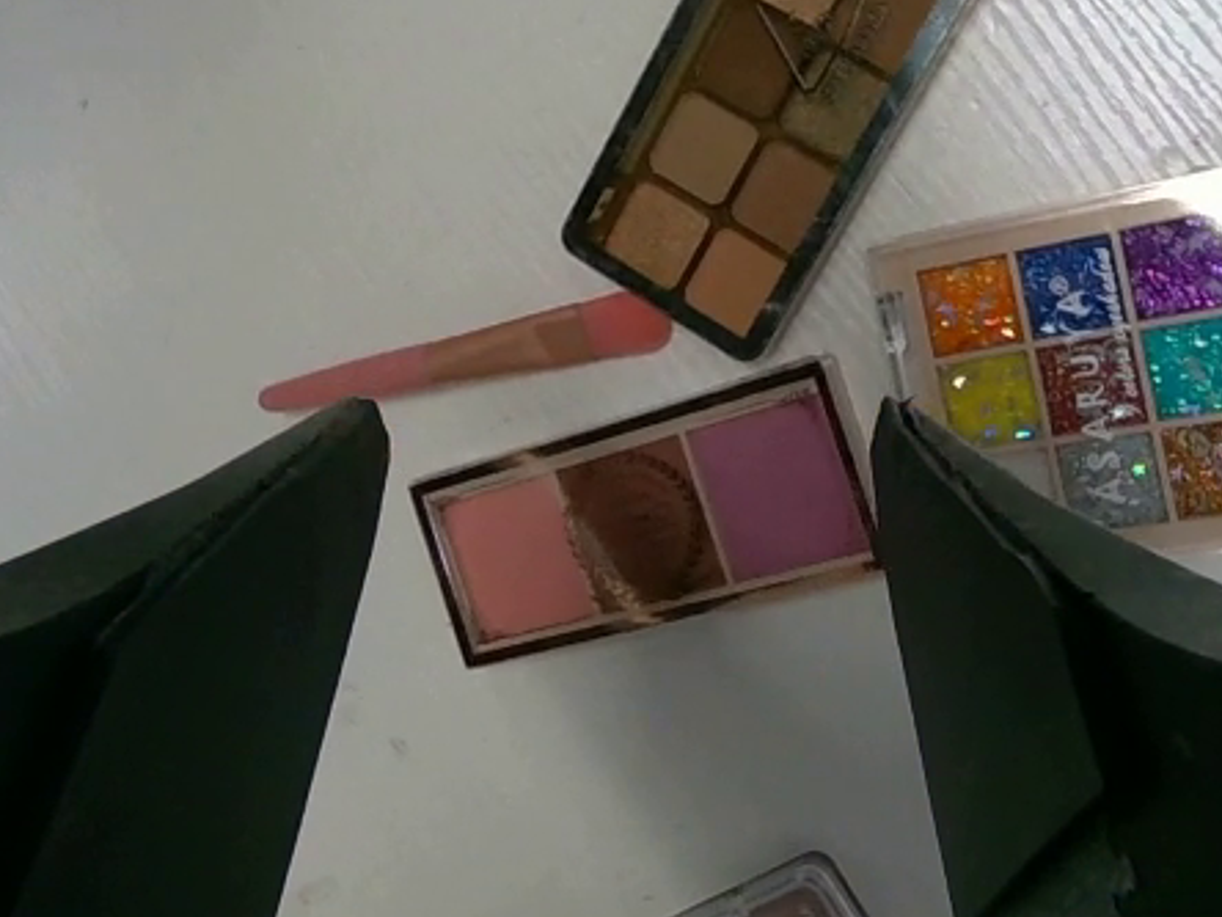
> To swap the mauve palette at (681, 510) and the multicolour palette at (1096, 340), which way should someone at the camera slide the mauve palette at (681, 510), right or left?
right
> If the mauve palette at (681, 510) were mistakenly moved to exactly where the multicolour palette at (1096, 340) is, would it shift to the left or right?
right
> Cropping in from just one edge, from which edge, top or bottom, would the multicolour palette at (1096, 340) survive longer than the mauve palette at (681, 510)?
bottom
